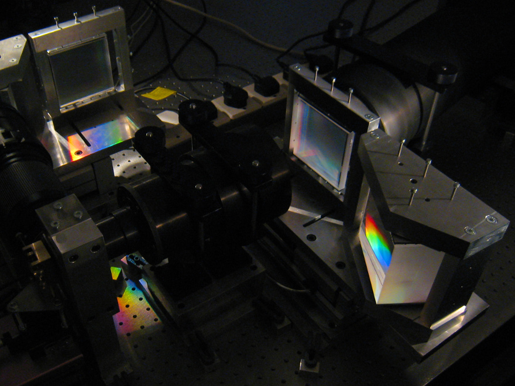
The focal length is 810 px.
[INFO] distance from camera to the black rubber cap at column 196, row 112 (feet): 4
